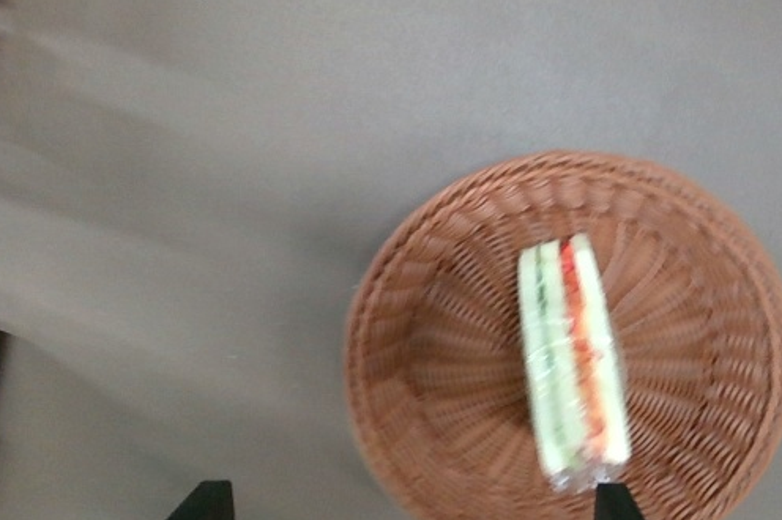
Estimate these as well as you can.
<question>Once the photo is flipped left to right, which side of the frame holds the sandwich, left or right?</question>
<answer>left</answer>
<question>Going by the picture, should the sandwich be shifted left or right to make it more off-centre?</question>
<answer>right</answer>
